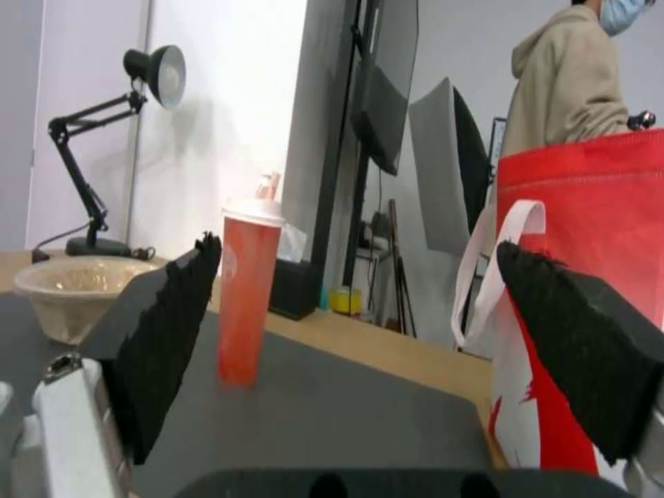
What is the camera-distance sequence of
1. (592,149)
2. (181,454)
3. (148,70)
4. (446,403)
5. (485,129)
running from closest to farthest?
(592,149) < (181,454) < (446,403) < (148,70) < (485,129)

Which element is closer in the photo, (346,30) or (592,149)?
(592,149)

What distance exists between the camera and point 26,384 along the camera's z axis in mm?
374

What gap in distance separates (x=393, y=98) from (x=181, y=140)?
710 millimetres

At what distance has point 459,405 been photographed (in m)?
0.549

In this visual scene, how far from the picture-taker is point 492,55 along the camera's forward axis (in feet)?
8.733

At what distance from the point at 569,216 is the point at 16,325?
2.267ft

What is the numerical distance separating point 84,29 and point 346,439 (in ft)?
4.259

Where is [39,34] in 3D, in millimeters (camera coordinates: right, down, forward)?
(-986, -541, 1120)

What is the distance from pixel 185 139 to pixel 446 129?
1207 millimetres

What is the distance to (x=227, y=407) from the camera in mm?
419

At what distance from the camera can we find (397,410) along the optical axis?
49.7 cm

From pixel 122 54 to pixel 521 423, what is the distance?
1.277 metres

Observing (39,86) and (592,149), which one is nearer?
(592,149)

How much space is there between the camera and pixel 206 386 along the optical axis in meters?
0.450

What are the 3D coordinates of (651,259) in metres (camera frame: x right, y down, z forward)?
(0.221, 0.006, 0.230)

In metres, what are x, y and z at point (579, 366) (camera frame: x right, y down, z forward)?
(0.066, 0.024, 0.088)

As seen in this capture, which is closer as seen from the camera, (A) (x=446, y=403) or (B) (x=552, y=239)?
(B) (x=552, y=239)

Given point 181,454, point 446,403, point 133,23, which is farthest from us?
point 133,23

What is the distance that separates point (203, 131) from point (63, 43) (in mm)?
573

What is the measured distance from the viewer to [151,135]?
107.5cm

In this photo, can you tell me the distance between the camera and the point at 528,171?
310mm

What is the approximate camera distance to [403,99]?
1.468 metres
